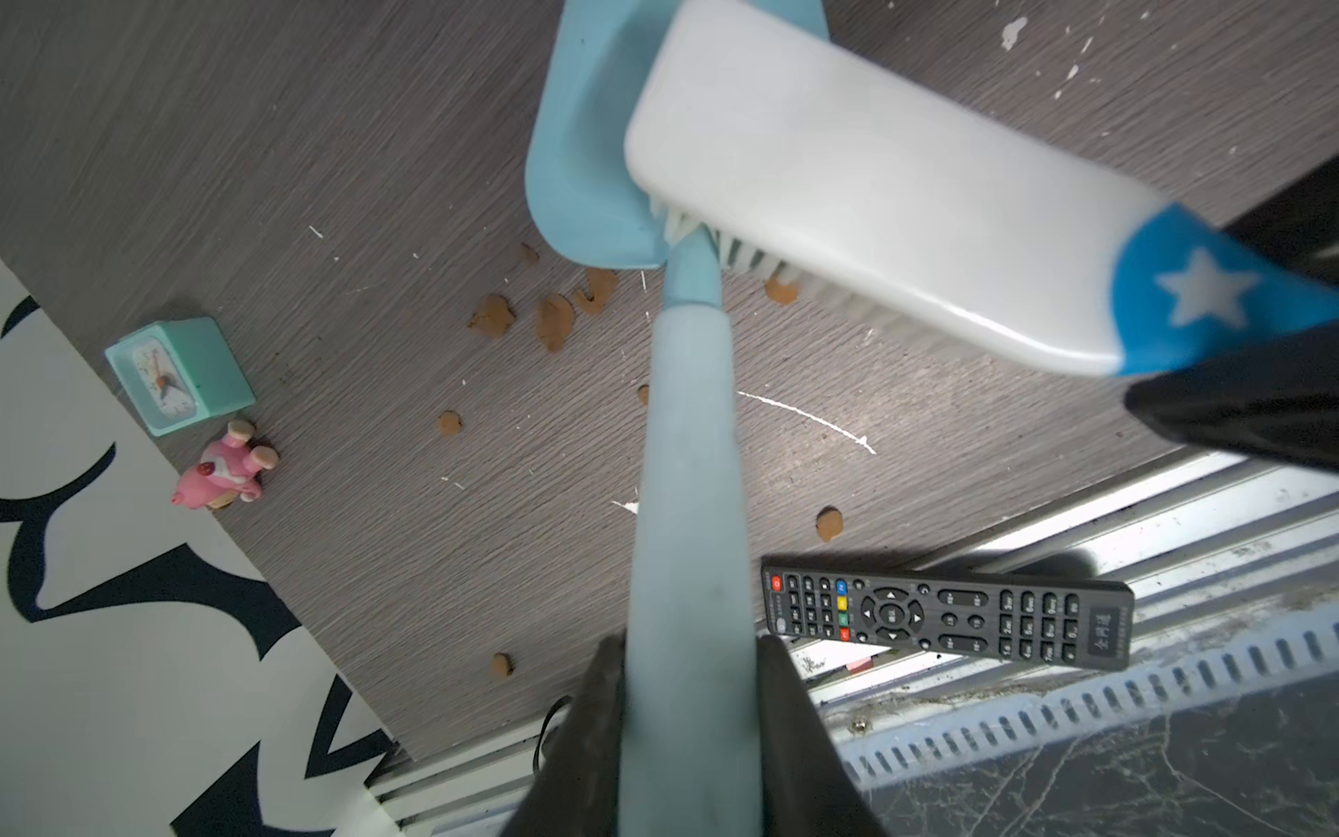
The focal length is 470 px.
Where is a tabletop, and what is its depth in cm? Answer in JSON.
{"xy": [363, 181], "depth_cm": 26.0}
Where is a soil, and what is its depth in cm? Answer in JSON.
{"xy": [554, 319], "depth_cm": 25.5}
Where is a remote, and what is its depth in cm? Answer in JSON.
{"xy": [949, 615], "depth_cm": 23.8}
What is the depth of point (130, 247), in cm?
30.8
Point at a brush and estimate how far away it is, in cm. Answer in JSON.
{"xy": [856, 189], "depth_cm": 8.2}
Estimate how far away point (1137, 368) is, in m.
0.080
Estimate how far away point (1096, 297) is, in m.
0.078
